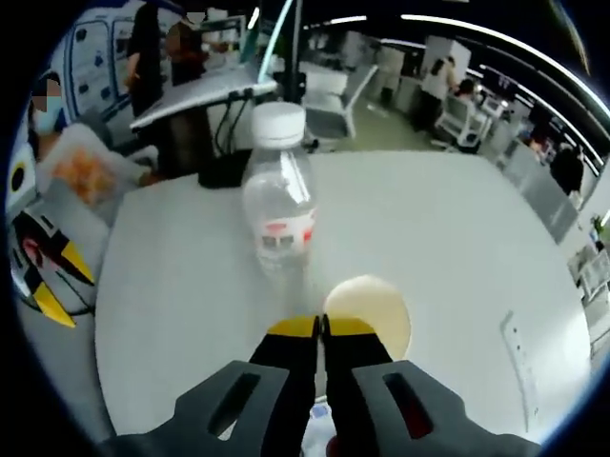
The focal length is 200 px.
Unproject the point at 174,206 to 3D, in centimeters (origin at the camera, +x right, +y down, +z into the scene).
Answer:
(-22.9, -2.9, 27.7)

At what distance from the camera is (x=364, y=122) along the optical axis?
8.022 ft

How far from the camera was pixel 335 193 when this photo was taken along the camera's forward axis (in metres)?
0.32

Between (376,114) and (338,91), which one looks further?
(376,114)

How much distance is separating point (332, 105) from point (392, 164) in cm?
118.0

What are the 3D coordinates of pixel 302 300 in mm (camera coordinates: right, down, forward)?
(-12, 82, 206)

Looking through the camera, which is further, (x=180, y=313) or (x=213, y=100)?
(x=213, y=100)

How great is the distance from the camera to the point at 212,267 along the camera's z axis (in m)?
0.22

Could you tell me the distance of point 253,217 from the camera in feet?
0.46

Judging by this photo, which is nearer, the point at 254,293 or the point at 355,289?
the point at 355,289

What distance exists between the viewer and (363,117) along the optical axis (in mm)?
2583

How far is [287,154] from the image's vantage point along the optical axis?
0.12 meters

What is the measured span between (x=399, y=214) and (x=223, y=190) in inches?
11.36

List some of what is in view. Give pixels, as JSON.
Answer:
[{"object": "paper cup", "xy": [368, 314]}, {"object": "water bottle", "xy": [278, 206]}]

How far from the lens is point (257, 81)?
261 millimetres

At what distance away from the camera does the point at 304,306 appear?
20.2 centimetres

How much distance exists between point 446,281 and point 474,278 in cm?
6.5

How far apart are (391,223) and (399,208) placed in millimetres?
42
